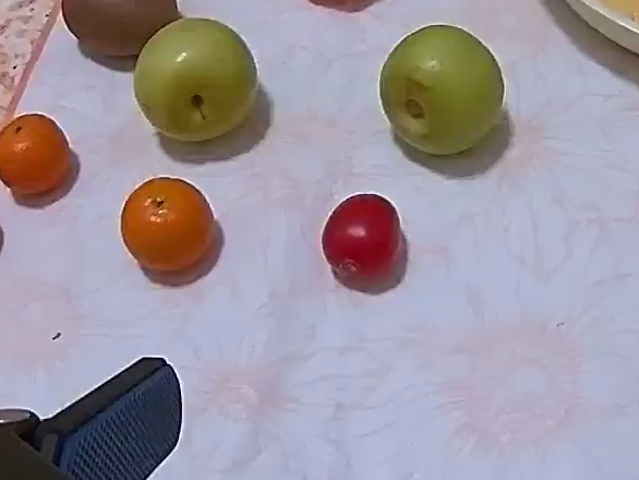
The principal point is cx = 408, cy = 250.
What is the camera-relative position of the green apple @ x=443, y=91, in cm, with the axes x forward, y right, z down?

(32.0, 0.4, -3.3)

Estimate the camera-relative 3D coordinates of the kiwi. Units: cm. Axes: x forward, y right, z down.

(36.4, -15.2, -8.3)

